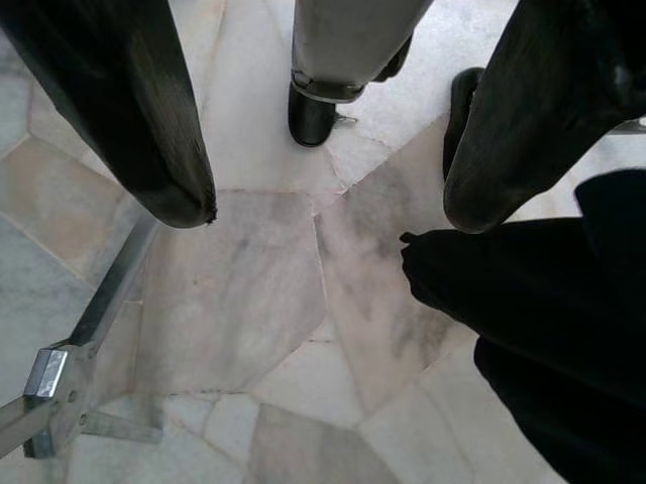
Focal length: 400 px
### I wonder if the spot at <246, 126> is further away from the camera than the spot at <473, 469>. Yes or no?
no

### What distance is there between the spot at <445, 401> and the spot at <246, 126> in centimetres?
57.9 cm

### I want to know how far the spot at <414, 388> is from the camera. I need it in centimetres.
70.4 cm

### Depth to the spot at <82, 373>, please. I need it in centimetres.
36.3 cm

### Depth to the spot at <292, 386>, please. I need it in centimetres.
69.0 cm

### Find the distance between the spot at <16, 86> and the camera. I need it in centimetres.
60.2 cm

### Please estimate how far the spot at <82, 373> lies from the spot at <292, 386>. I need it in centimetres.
38.6 cm

